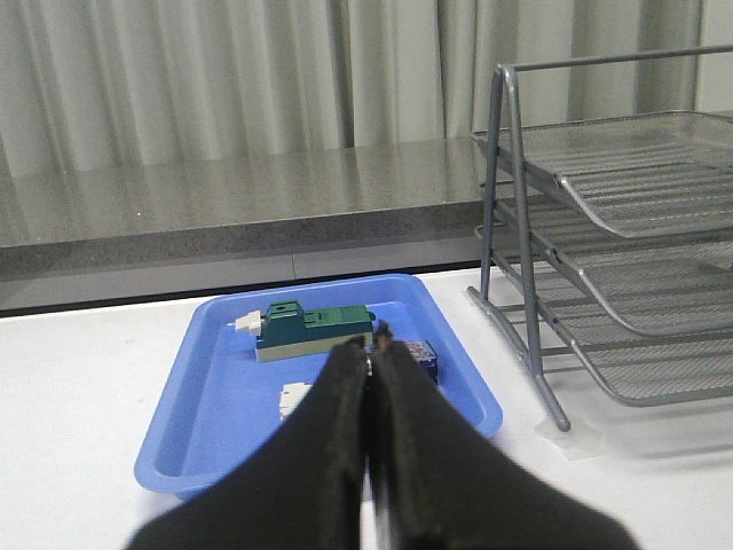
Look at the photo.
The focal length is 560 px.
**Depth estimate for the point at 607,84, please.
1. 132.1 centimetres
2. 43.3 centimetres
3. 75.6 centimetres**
1

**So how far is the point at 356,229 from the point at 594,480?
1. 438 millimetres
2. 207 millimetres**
1

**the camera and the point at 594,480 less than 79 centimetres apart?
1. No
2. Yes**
2

